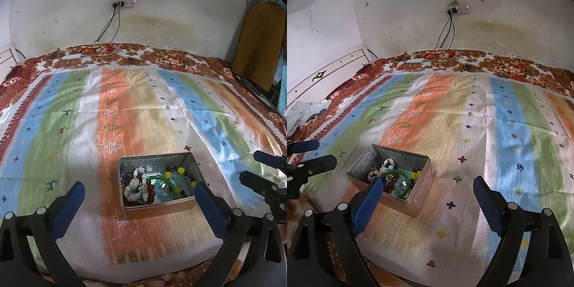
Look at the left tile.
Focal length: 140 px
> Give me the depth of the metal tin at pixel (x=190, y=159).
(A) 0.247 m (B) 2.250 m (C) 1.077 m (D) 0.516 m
A
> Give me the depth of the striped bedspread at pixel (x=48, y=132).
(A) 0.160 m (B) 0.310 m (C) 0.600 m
B
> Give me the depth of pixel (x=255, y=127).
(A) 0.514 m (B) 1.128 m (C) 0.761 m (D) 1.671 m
A
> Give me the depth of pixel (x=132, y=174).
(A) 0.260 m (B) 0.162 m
A
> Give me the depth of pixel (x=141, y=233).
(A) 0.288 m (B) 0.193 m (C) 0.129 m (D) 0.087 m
B
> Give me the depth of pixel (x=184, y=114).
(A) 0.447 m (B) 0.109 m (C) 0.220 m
A
